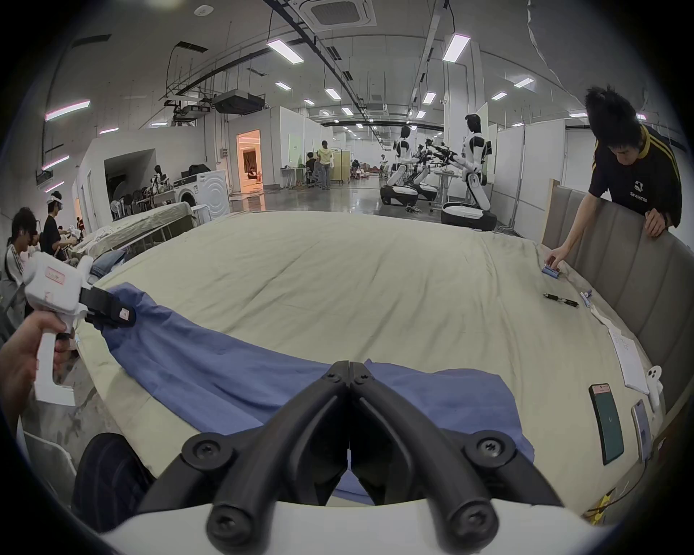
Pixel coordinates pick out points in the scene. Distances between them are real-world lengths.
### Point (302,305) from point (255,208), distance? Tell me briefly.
Estimated: 4.30 metres.

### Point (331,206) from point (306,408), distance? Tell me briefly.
Estimated: 3.97 metres.

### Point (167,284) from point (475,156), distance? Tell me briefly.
Estimated: 2.72 metres.

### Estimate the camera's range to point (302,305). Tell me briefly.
The camera is 0.38 metres from point (302,305).

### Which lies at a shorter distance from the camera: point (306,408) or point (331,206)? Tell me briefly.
Looks like point (306,408).

